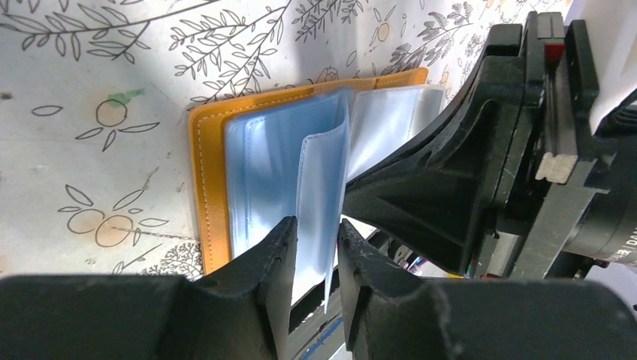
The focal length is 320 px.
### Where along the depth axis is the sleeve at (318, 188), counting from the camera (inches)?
It's roughly 6.3 inches from the lens.

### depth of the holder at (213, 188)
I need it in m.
Estimated at 0.131 metres.

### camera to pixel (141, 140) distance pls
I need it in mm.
Pixel (141, 140) sits about 104 millimetres away.

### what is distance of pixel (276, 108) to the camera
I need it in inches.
Approximately 5.3 inches.

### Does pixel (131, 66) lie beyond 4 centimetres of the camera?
Yes.

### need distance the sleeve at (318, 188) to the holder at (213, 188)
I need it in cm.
5.1 centimetres

